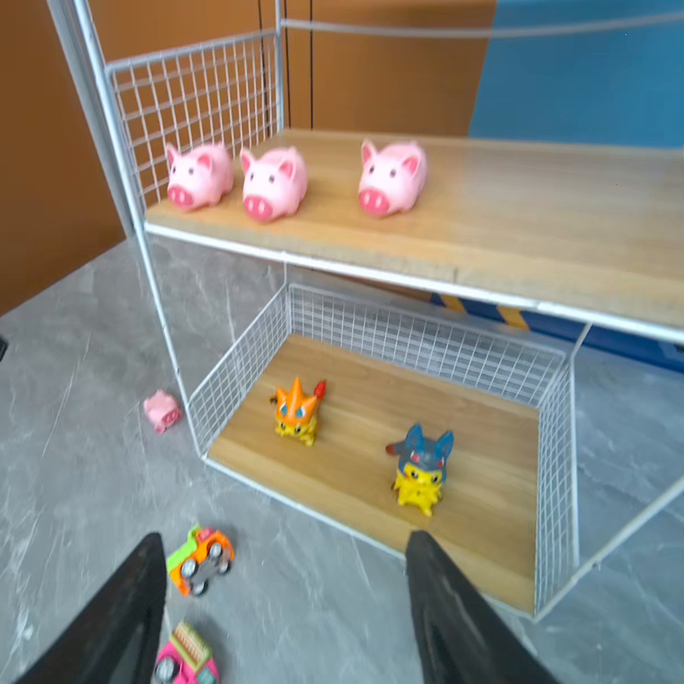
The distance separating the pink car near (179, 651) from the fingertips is 0.24 m.
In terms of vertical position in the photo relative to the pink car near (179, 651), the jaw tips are further up.
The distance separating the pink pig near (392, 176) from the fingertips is 0.17 m.
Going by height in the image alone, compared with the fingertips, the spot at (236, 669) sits lower.
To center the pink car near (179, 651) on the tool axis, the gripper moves 0.07 m to the left and 0.21 m down.
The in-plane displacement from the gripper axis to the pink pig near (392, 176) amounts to 0.06 m to the right and 0.07 m up.
